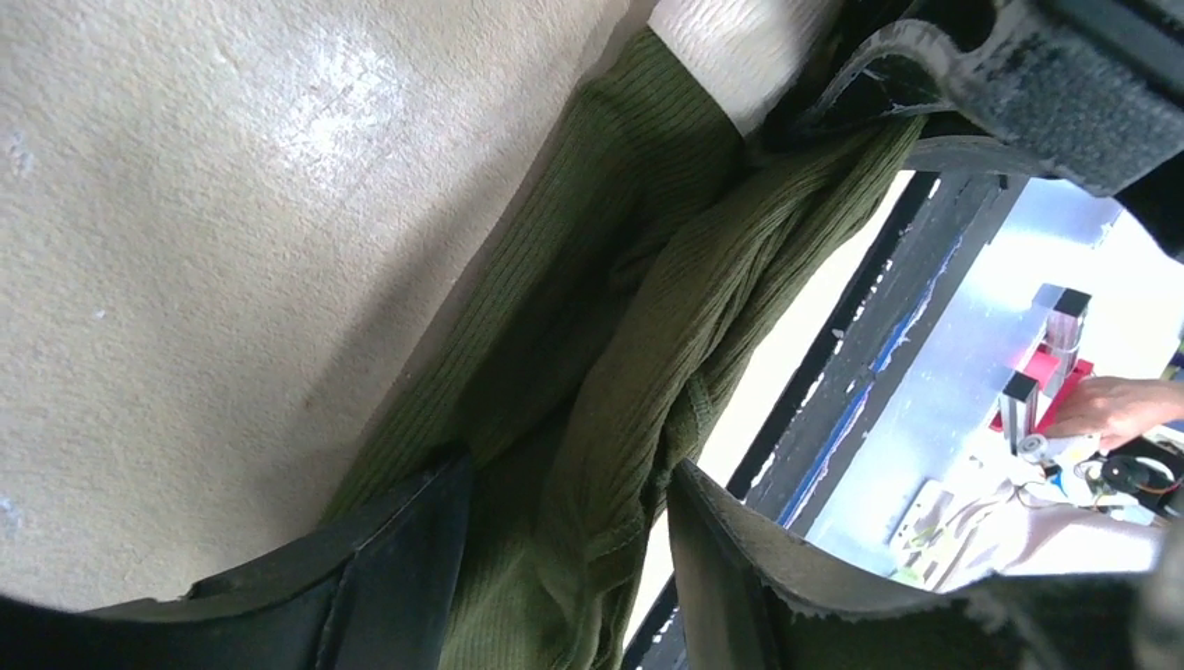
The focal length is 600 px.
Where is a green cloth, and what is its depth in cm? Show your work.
Location: (659, 251)
Endpoints: (480, 281), (717, 415)
Size in the image = sqrt((717 - 480)^2 + (415 - 281)^2) = 272 px
True size: about 6.1 cm
Depth = focal length * true size / size in the image = 600 * 6.1 / 272 = 13.5 cm
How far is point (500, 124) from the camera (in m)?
0.116
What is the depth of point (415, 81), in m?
0.102
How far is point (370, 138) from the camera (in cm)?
10.1
